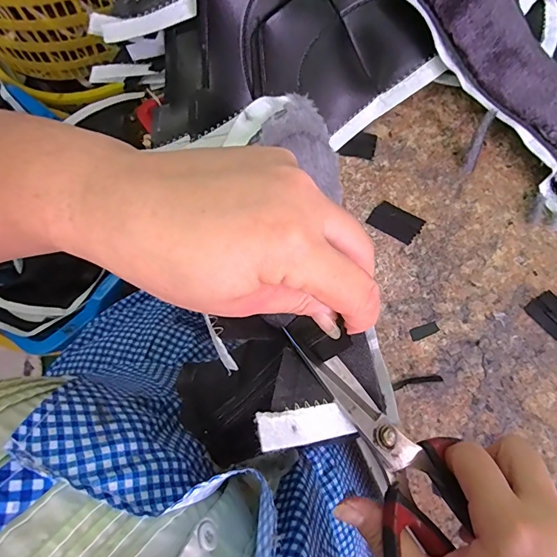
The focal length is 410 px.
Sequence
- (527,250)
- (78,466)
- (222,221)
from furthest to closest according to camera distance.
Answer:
(527,250) → (78,466) → (222,221)

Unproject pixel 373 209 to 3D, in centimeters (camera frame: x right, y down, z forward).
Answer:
(8.8, -6.4, 38.2)

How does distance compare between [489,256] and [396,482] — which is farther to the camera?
[489,256]

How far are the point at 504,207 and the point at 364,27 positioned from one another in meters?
0.204

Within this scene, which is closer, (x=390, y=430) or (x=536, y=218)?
(x=390, y=430)

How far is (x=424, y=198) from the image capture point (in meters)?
0.381

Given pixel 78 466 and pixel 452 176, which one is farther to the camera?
pixel 452 176

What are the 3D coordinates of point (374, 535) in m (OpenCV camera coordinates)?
(0.047, 0.127, 0.197)

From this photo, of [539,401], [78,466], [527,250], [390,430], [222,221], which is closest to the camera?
[222,221]

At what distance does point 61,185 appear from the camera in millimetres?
151

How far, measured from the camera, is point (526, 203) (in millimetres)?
371

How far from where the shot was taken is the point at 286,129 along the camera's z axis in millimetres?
224

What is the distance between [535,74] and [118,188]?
14.69 inches

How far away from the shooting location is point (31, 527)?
0.165 metres

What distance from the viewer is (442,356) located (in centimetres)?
34.2

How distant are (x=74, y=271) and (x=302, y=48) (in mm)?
701

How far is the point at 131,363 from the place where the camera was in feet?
1.242

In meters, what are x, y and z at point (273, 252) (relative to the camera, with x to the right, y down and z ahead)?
(-0.002, -0.009, 0.145)

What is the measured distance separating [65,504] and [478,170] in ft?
1.308

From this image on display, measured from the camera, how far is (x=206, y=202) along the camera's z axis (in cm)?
14.7

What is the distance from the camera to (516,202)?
14.69 inches

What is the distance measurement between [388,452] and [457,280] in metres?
0.203

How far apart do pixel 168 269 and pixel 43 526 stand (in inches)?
4.64
